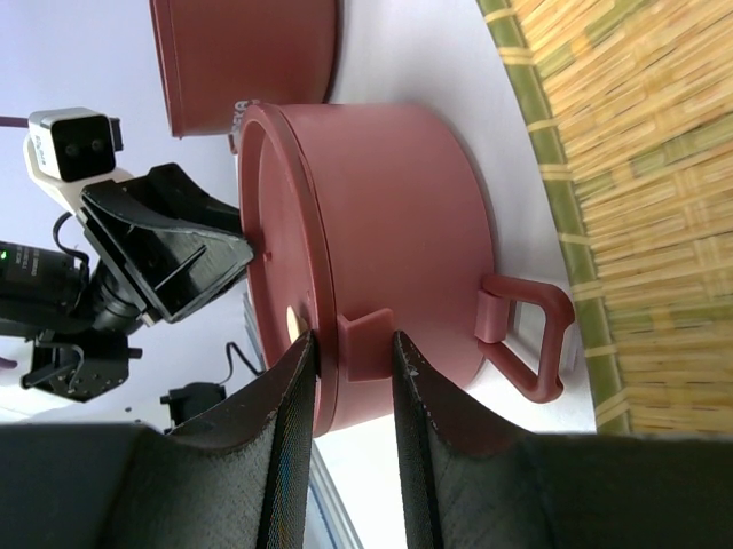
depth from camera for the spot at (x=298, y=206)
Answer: About 14.5 centimetres from the camera.
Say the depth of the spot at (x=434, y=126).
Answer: 17.7 centimetres, roughly.
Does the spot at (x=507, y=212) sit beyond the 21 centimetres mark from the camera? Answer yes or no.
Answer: no
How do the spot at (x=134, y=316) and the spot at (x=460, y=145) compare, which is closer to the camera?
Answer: The spot at (x=460, y=145) is closest.
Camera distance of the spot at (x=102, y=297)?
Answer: Maybe 33.9 centimetres.
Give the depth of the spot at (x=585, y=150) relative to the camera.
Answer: The spot at (x=585, y=150) sits about 11.9 centimetres away.
